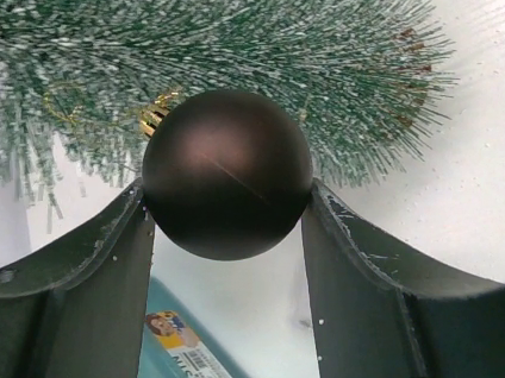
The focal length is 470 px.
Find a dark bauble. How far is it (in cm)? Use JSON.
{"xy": [226, 176], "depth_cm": 11.9}
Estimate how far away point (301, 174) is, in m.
0.129
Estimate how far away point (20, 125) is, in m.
0.161
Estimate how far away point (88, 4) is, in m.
0.152
